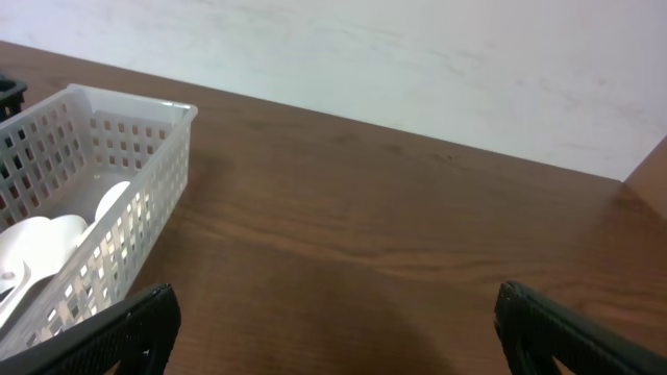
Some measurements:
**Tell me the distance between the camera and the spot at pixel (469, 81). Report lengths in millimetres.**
563mm.

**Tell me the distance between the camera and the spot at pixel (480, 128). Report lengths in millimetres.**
609mm.

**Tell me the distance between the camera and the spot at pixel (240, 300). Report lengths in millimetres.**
275mm.

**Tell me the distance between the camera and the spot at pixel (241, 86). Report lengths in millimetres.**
598mm.

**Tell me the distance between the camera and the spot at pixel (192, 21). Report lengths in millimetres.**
542mm.

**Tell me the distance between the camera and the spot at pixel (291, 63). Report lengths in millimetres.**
567mm.

